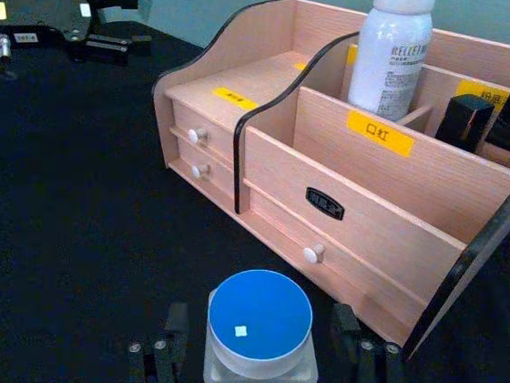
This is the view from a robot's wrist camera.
To grasp the blue lid, the gripper must open about 5 centimeters.
The picture puts the bottle at pixel (396, 32) at a depth of 22 centimeters.
Between the bottle at pixel (396, 32) and the blue lid at pixel (260, 313), the distance is 19 centimeters.
